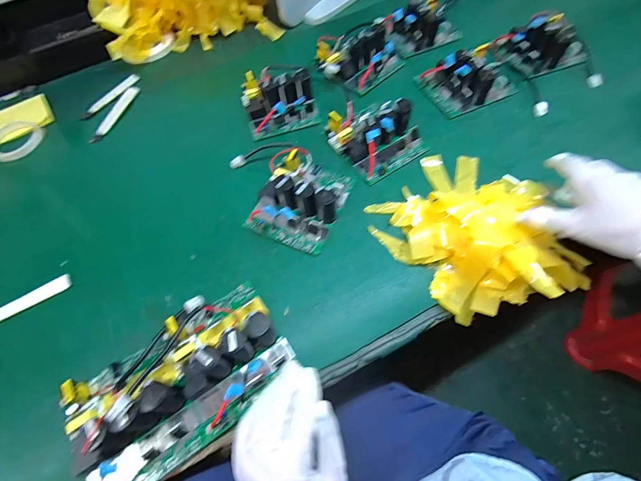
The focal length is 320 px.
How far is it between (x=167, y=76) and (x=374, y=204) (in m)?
0.514

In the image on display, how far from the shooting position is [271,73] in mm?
593

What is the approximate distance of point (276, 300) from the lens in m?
0.425

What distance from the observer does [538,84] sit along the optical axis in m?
0.565

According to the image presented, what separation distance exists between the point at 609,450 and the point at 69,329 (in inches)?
51.71

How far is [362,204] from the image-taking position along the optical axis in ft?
1.593

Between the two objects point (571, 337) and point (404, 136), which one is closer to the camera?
point (404, 136)

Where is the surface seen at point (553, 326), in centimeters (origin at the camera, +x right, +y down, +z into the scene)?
(75.5, 27.9, 104.8)

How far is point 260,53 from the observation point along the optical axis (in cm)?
69.2

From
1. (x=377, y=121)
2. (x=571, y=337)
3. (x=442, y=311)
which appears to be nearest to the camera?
(x=442, y=311)

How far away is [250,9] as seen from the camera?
2.302 ft

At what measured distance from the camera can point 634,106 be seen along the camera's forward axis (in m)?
0.552

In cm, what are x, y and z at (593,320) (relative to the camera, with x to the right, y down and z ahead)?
(81.3, 24.0, 96.6)

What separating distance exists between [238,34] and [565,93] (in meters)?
0.664

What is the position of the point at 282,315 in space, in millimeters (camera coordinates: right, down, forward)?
(-48, 96, 413)

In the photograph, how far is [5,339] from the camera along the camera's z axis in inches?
16.70

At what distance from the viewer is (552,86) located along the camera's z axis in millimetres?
570

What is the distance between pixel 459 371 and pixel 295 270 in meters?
0.863

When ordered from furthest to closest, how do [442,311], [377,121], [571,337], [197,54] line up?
[571,337], [197,54], [377,121], [442,311]

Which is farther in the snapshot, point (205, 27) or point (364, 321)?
point (205, 27)

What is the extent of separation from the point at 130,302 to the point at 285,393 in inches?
10.88

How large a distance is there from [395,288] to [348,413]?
0.255m

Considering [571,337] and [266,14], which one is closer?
[266,14]
